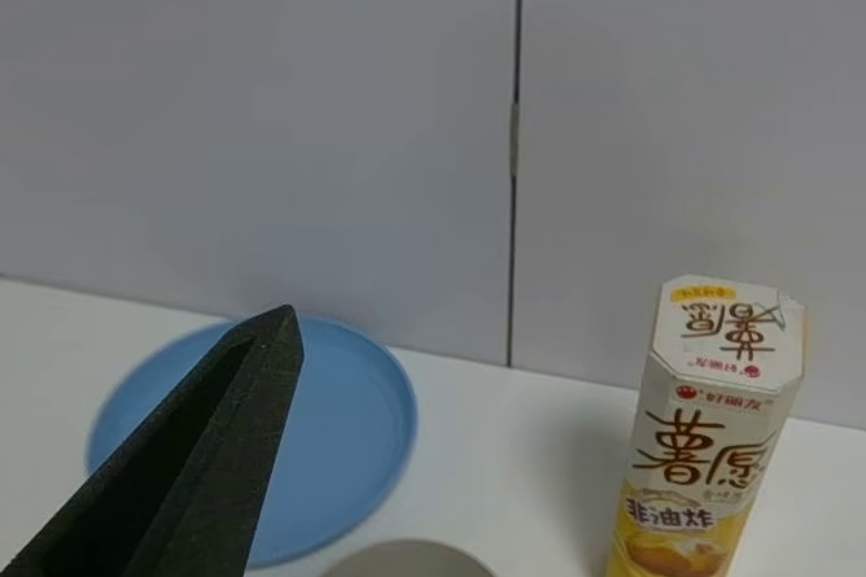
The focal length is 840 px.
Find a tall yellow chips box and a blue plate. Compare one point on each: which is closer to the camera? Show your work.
Tall yellow chips box: pixel (726, 348), depth ≈ 32.6 cm
Blue plate: pixel (351, 423), depth ≈ 56.8 cm
Compare the depths: 32.6 < 56.8
Closer: tall yellow chips box
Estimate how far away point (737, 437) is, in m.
0.335
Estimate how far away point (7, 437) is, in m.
0.552
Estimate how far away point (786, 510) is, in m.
0.543
